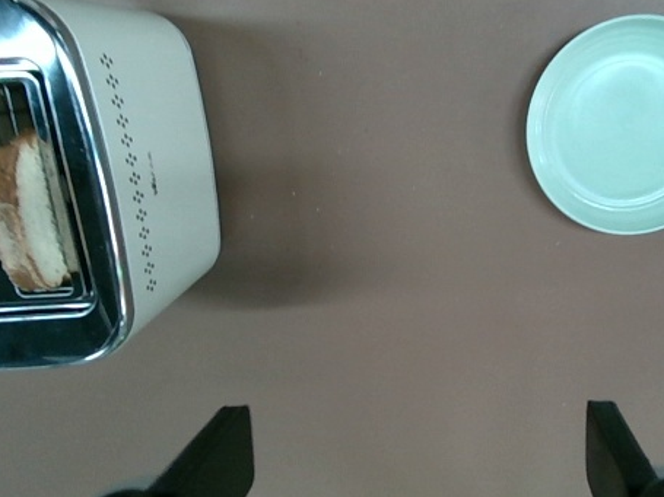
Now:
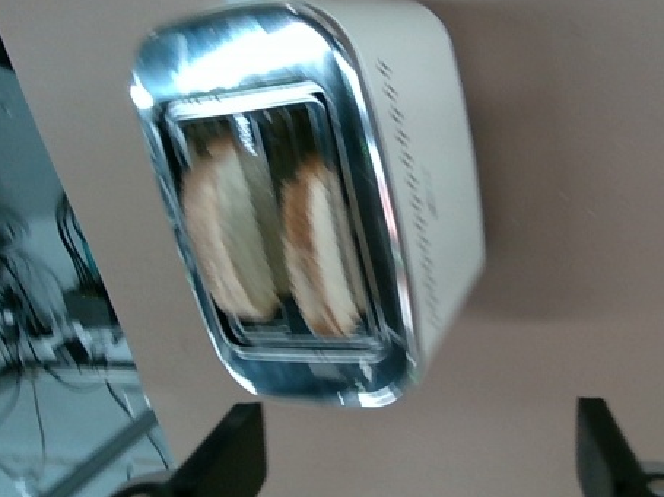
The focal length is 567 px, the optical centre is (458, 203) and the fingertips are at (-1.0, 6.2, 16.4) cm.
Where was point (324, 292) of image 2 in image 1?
[28, 244]
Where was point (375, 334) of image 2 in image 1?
[85, 294]
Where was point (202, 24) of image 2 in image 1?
out of view
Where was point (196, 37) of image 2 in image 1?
out of view
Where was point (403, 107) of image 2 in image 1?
[124, 94]
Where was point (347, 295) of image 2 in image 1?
[54, 252]
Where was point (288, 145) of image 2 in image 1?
[6, 117]
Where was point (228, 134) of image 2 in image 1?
out of view
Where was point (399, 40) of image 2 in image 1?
[129, 40]
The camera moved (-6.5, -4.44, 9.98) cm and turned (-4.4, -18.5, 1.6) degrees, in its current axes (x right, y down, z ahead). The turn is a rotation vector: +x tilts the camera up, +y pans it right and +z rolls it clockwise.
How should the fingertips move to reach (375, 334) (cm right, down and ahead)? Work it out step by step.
Same point in image 1: (85, 294)
Lens distortion: small
Without the rotation = (85, 294) rotated by (4.4, 18.5, -1.6) degrees = (311, 247)
Disparity in y = 247 - 334 = -87 px
Pixels from centre = 247 - 203 = 44 px
Depth = (focal length * move down - pixels from centre * move ahead) / disparity = (567 * (-4.44) - 44 * 9.98) / (-87) = (-2517.48 - 439.12) / (-87) = -2956.6 / (-87) = 34.0 cm
Right of the camera = (x - centre x) * depth / focal length = (375 - 458) * 34.0 / 567 = -5.0 cm
Down from the camera = (y - centre y) * depth / focal length = (334 - 203) * 34.0 / 567 = 7.9 cm
Offset = (right, down, depth) - fingertips = (-5.0, 7.9, 34.0) - (-1.0, 6.2, 16.4) = (-4.0, 1.7, 17.6) cm
Between the fingers? no
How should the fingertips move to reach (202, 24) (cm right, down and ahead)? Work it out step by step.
Same point in image 1: out of view, so can't triangulate
Depth by eye ≈ 29.8 cm
Right of the camera ≈ -13.6 cm
Down from the camera ≈ -9.5 cm
Offset = (right, down, depth) - fingertips = (-13.6, -9.5, 29.8) - (-1.0, 6.2, 16.4) = (-12.6, -15.7, 13.4) cm
Between the fingers? no
